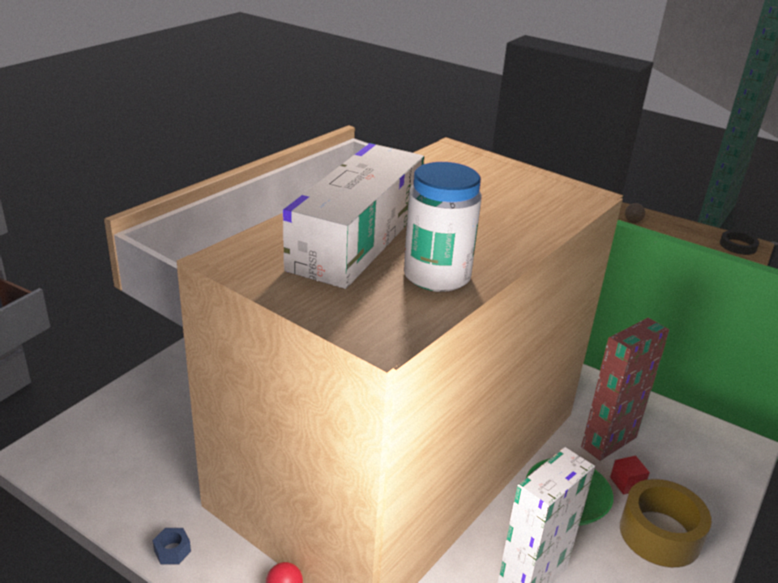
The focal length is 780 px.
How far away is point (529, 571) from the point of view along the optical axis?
873mm

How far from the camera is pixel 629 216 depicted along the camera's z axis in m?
2.242

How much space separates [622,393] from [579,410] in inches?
6.31

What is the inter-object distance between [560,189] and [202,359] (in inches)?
19.76

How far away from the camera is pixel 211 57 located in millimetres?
5677

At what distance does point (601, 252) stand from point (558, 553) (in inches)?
15.01

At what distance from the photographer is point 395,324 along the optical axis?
740 millimetres

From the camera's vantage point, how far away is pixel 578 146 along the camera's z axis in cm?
312.6

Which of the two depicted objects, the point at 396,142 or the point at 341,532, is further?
the point at 396,142

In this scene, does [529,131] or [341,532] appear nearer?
[341,532]

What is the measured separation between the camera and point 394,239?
0.882 m

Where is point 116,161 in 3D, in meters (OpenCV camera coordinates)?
(-1.411, -0.673, 4.056)

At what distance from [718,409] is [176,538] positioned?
969 mm

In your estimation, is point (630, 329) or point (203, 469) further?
point (630, 329)

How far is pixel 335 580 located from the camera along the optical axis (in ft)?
2.864

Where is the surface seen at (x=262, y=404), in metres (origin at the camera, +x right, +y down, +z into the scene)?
(-0.133, 0.119, 0.822)

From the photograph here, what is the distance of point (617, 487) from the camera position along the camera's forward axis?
1081mm
